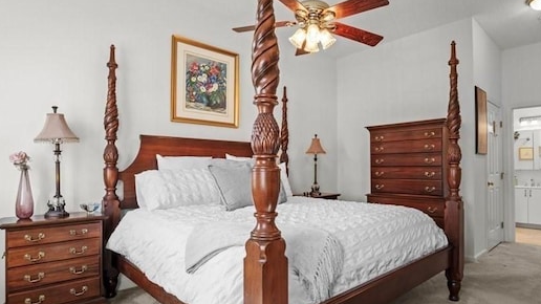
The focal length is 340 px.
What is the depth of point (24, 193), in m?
2.350
